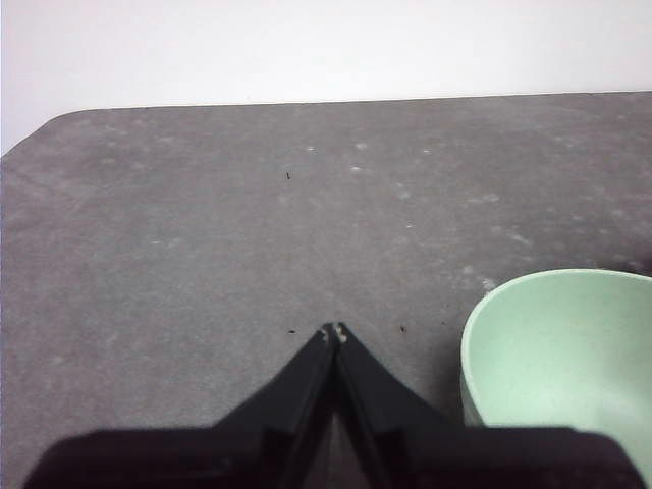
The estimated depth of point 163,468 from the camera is 2.1 in.
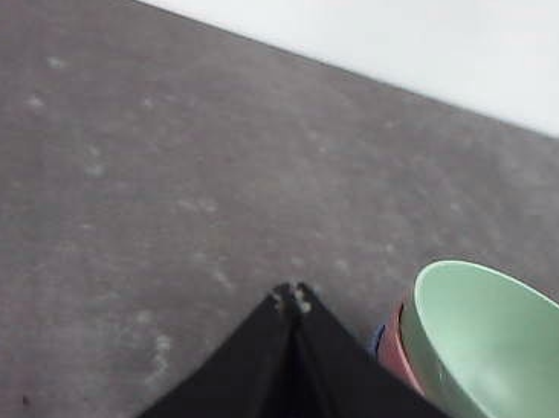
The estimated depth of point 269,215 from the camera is 22.0 in.
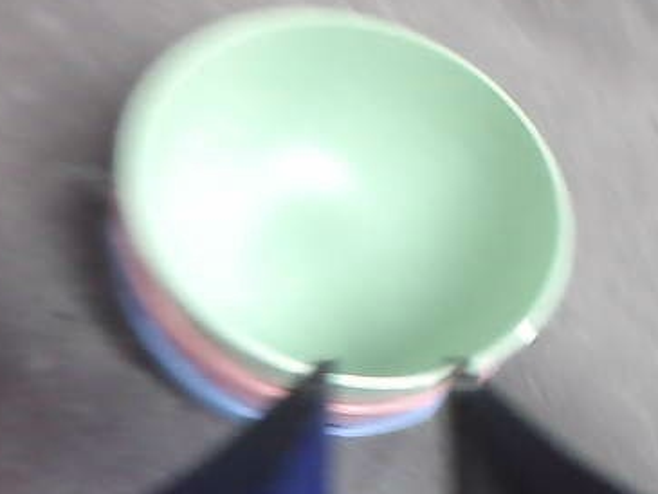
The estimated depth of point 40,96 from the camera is 15.4 in.
